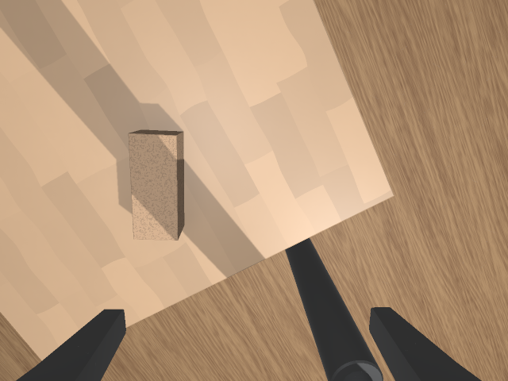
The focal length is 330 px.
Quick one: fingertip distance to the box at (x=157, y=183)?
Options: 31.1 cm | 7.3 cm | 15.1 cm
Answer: 31.1 cm
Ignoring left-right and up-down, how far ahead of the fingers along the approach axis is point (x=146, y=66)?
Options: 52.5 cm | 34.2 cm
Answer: 34.2 cm
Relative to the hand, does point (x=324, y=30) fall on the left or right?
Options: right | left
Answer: right
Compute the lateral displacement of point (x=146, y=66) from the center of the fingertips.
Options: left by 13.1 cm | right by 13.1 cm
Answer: left by 13.1 cm
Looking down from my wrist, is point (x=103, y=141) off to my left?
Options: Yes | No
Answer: Yes
